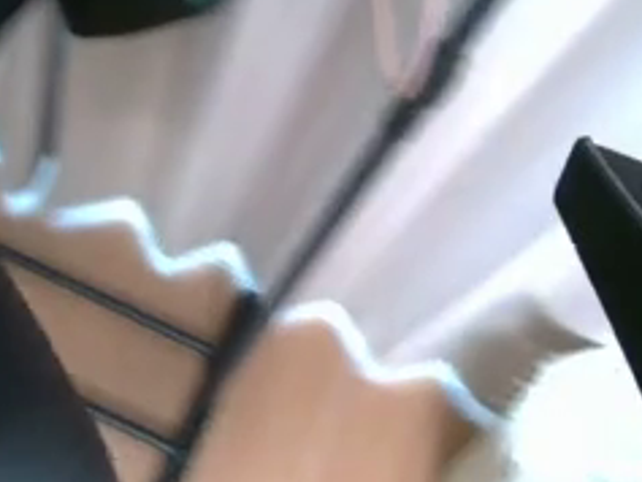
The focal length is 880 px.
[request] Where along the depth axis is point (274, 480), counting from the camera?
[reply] 131.8 centimetres
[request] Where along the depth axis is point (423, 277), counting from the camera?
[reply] 124.8 centimetres
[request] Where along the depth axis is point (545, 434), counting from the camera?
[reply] 143.3 centimetres
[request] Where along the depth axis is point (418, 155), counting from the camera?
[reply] 109.1 centimetres
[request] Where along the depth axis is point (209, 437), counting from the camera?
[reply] 131.3 centimetres
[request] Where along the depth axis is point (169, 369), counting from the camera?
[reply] 133.4 centimetres
